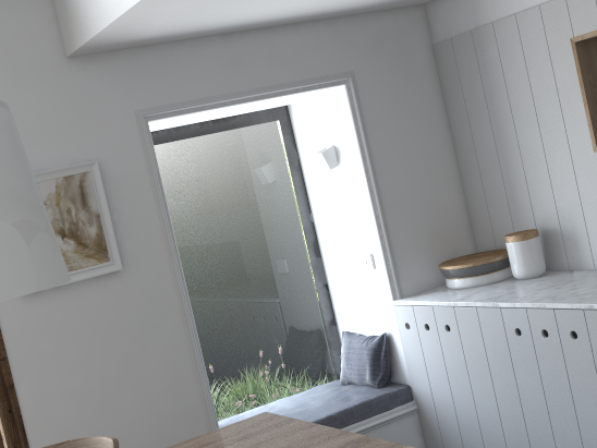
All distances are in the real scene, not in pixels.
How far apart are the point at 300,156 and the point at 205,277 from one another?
85cm

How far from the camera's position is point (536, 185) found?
4.52 metres

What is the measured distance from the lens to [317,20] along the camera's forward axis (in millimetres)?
4601

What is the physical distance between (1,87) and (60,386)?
1235 mm

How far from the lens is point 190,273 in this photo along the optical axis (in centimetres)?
484

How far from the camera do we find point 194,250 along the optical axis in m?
4.86

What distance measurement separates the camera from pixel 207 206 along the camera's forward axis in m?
4.91

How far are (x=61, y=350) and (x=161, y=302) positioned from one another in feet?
1.56

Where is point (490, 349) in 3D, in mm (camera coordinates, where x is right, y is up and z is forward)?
(824, -537, 4166)

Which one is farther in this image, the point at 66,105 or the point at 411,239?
the point at 411,239

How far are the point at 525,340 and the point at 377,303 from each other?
1036 mm

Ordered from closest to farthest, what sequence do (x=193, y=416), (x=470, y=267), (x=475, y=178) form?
1. (x=193, y=416)
2. (x=470, y=267)
3. (x=475, y=178)

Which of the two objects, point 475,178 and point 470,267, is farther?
point 475,178

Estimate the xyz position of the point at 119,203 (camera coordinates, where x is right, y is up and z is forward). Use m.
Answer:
(-0.76, 0.09, 4.06)

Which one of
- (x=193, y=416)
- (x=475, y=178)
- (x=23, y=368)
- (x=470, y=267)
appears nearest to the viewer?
(x=23, y=368)

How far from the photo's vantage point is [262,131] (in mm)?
5094

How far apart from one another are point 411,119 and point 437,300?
37.6 inches

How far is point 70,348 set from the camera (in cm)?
392

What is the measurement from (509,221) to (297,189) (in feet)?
3.71

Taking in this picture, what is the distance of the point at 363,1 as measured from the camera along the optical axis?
14.3 ft

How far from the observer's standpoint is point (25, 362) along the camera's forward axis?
12.5 feet

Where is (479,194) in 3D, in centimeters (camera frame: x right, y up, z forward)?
(91, 15, 487)

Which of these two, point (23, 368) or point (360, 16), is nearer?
point (23, 368)
